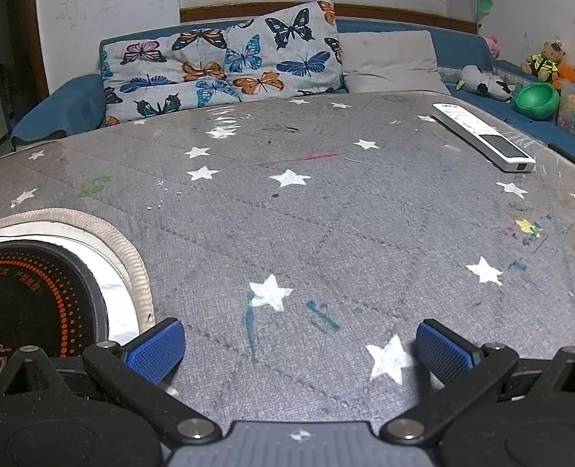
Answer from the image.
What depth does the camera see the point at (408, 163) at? That's 300 mm.
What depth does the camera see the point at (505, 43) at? That's 1848 mm.
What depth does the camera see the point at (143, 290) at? That's 182 mm.
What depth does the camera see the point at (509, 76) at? That's 1761 mm.
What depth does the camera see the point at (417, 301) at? That's 171 mm.
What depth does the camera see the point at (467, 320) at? That's 159 mm.
